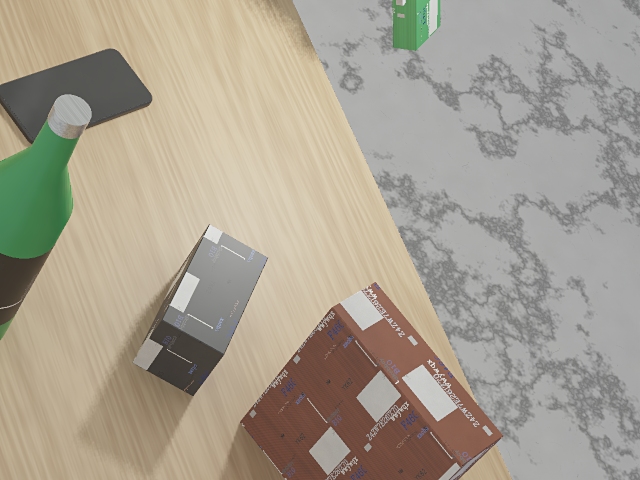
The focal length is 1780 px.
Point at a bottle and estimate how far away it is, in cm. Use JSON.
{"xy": [36, 202], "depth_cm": 141.6}
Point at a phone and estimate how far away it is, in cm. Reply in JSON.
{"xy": [82, 79], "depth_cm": 179.1}
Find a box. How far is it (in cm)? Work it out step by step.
Location: (201, 311)
Edge pixels: (167, 381), (237, 240)
Size in the image = √((237 − 167)² + (381 − 240)²) = 157 px
Physical size ≈ 14.6 cm
Distance from the camera = focal length × physical size ÷ size in the image = 1780 × 14.6 ÷ 157 = 165.5 cm
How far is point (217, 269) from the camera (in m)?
1.64
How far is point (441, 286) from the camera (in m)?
2.83
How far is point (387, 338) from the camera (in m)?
1.50
